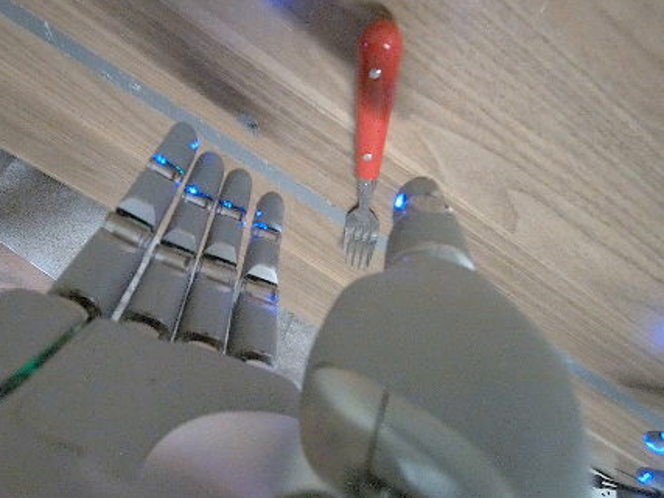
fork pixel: 369,119
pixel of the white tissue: Not in frame
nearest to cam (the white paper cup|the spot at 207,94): Not in view
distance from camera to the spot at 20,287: 35 centimeters
